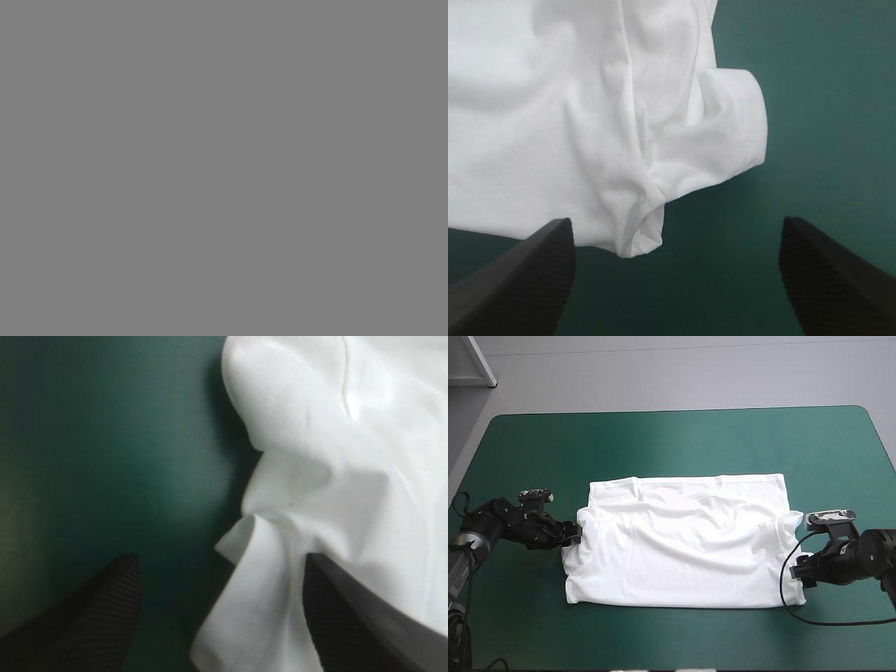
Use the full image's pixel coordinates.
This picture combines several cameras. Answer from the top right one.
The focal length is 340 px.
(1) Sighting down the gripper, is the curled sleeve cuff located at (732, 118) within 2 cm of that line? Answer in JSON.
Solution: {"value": false}
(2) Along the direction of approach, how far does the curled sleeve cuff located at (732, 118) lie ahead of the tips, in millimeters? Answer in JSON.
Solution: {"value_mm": 68}
